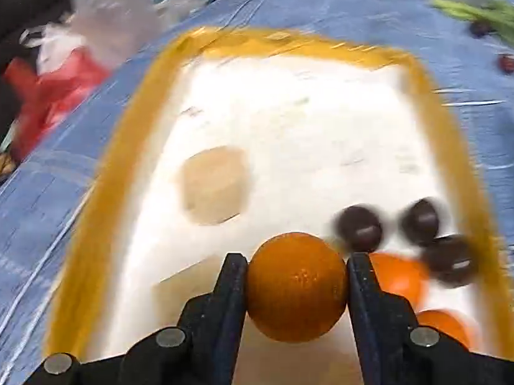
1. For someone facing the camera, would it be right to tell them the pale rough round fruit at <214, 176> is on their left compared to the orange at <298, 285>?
no
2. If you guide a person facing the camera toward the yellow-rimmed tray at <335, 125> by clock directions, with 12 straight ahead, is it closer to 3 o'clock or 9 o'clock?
9 o'clock
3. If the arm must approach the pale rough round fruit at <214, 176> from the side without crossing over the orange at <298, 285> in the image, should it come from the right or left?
left
